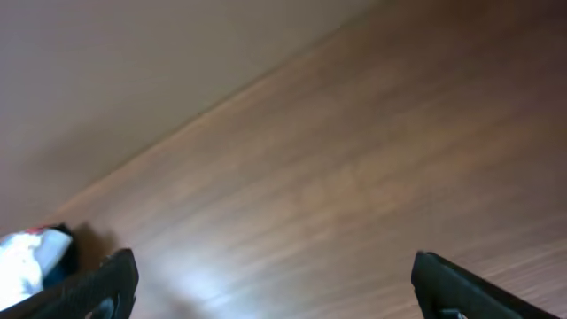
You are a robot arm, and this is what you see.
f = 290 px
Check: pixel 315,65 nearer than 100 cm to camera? yes
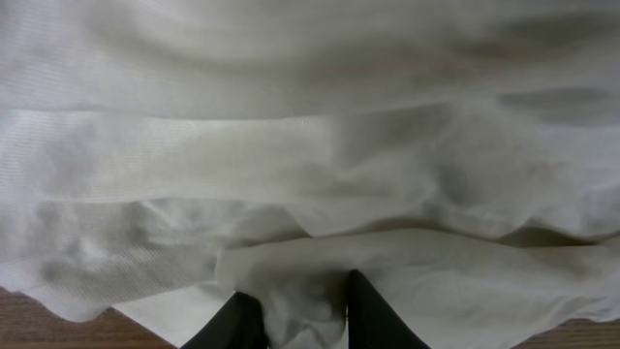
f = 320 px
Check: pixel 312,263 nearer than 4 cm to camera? no
